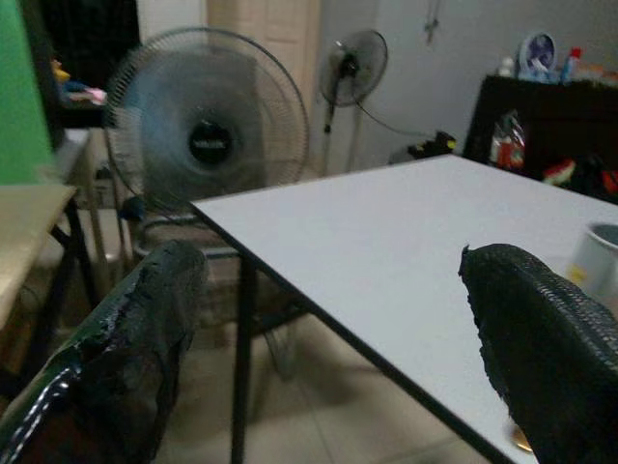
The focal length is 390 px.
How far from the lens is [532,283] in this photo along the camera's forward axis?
0.245 ft

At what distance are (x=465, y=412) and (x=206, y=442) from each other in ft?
2.863

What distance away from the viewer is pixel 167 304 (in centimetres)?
7.6

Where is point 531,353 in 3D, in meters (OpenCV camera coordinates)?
(0.042, 0.023, 0.073)

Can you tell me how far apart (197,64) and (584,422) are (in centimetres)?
91.0

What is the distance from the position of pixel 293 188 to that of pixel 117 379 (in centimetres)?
60.5

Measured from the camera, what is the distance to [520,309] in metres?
0.076

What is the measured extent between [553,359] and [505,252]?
2.6cm

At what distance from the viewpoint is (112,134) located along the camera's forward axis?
33.81 inches

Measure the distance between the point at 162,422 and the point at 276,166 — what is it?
2.996 feet

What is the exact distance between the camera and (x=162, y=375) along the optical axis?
0.071 metres

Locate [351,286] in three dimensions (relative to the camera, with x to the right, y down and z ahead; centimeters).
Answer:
(4.4, 5.9, 41.2)

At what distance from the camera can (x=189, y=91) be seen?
0.848m

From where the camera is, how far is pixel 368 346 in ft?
1.104

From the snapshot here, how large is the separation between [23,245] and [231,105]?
1.760 feet

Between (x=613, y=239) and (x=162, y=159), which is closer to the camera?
(x=613, y=239)

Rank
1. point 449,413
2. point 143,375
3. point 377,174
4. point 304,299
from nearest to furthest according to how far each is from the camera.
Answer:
point 143,375
point 449,413
point 304,299
point 377,174

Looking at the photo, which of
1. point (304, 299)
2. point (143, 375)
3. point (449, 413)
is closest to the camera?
point (143, 375)

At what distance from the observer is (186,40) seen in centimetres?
81.9

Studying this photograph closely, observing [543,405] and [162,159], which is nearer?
[543,405]

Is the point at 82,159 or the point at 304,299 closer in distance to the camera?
the point at 304,299

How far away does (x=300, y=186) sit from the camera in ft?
2.206

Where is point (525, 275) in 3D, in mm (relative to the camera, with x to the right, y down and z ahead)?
(43, 9, 77)
